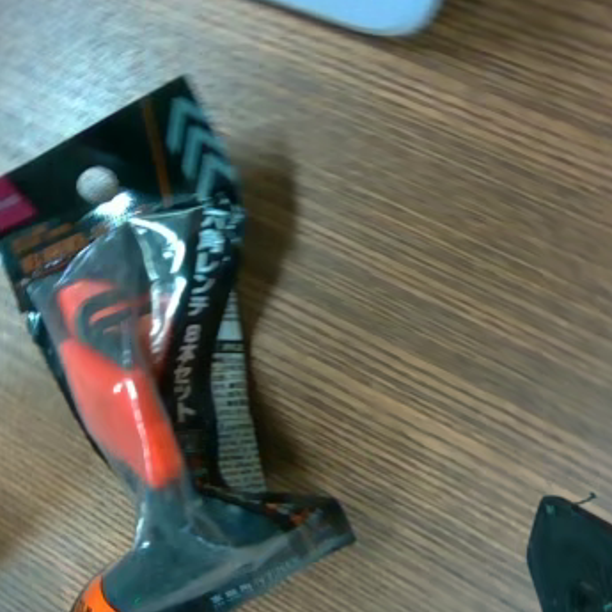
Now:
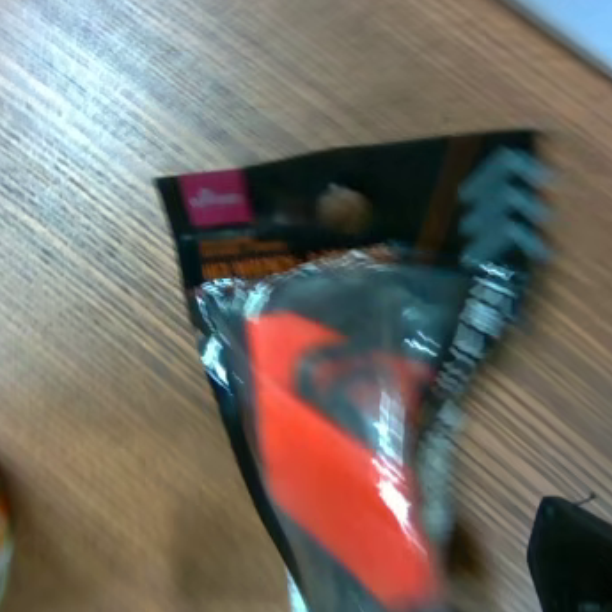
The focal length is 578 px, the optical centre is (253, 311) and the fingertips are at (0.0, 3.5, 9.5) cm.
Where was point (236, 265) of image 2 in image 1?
[43, 252]
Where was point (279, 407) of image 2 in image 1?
[73, 353]
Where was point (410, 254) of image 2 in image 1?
[159, 207]
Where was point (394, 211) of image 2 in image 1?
[132, 175]
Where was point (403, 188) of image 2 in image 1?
[129, 155]
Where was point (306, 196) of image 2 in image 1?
[69, 181]
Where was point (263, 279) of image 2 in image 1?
[67, 258]
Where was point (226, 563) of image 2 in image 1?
[100, 498]
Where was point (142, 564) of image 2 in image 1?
[39, 514]
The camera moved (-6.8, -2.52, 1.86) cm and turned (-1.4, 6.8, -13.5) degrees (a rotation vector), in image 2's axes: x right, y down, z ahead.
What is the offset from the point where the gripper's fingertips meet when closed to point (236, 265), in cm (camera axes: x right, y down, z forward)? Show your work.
In image 1: (43, 252)
Lens distortion: small
With the camera's turn undone = (43, 252) rotated by (1.4, -6.8, 13.5) degrees = (-16, 176)
Parallax in x = -16 - 236 = -252 px
Pixels from centre = -16 - 253 = -269 px
Depth = (focal length * move right - pixels from centre * move ahead) / parallax = (578 * (-6.8) - (-269) * 1.86) / (-252) = (-3930.4 - (-500.34)) / (-252) = -3430.06 / (-252) = 13.6 cm
Right of the camera = (x - centre x) * depth / focal length = (236 - 253) * 13.6 / 578 = -0.4 cm
Down from the camera = (y - centre y) * depth / focal length = (265 - 311) * 13.6 / 578 = -1.1 cm
From the fingertips = (right, down, depth) - fingertips = (-0.4, -1.1, 13.6) - (0.0, 3.5, 9.5) = (-0.4, -4.6, 4.1) cm
Is that point where the fingertips would close? no
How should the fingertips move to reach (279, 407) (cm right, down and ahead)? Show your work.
In image 1: (73, 353)
Lens distortion: small
With the camera's turn undone = (73, 353) rotated by (1.4, -6.8, 13.5) degrees = (-8, 287)
Parallax in x = -8 - 279 = -287 px
Pixels from centre = -8 - 253 = -261 px
Depth = (focal length * move right - pixels from centre * move ahead) / parallax = (578 * (-6.8) - (-261) * 1.86) / (-287) = (-3930.4 - (-485.46)) / (-287) = -3444.94 / (-287) = 12.0 cm
Right of the camera = (x - centre x) * depth / focal length = (279 - 253) * 12.0 / 578 = 0.5 cm
Down from the camera = (y - centre y) * depth / focal length = (407 - 311) * 12.0 / 578 = 2.0 cm
From the fingertips = (right, down, depth) - fingertips = (0.5, 2.0, 12.0) - (0.0, 3.5, 9.5) = (0.5, -1.5, 2.5) cm
Is that point where the fingertips would close? no
